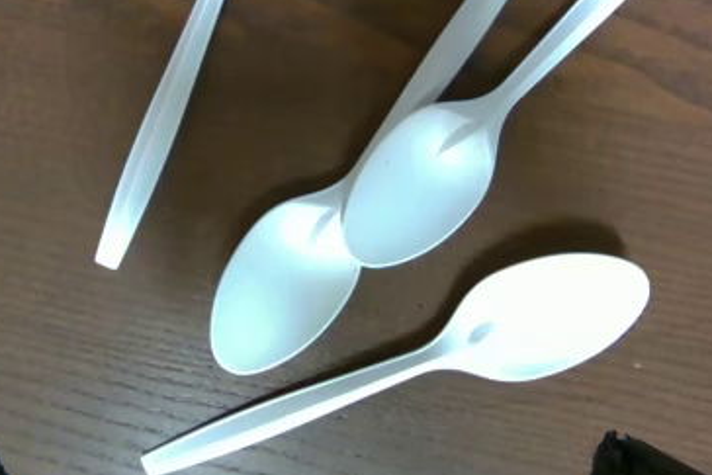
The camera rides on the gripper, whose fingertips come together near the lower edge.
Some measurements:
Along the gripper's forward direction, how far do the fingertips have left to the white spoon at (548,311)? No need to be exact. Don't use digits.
ten centimetres
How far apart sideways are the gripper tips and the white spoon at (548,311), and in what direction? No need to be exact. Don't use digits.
eight centimetres right
